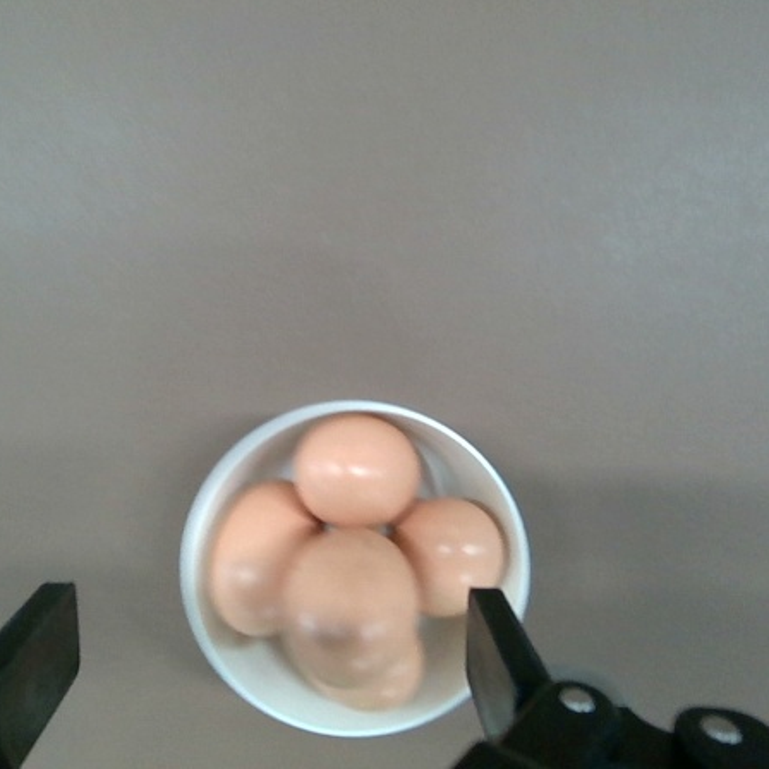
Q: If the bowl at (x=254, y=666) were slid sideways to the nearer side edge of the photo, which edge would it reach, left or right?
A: Left
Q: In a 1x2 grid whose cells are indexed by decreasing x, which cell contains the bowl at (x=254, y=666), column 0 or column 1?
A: Column 1
